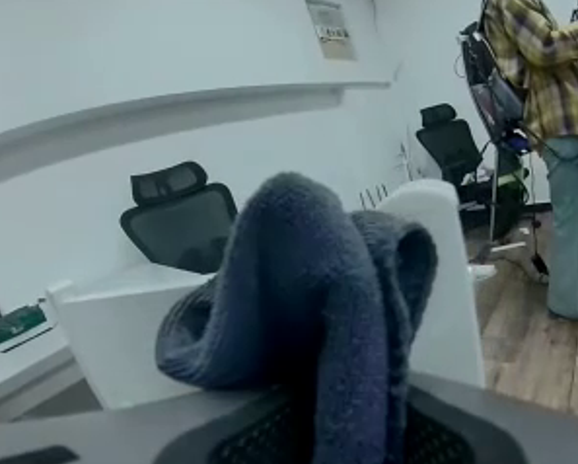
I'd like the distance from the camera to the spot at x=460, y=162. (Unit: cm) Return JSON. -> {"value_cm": 191.6}
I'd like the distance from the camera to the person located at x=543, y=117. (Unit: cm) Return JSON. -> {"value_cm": 69.2}
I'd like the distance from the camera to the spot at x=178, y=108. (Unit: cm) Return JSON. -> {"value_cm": 155.9}
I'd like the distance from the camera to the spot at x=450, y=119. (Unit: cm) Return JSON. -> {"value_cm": 210.3}
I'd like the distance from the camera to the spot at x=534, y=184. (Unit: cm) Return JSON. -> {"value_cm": 184.6}
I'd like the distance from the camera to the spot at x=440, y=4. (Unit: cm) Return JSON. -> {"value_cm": 184.7}
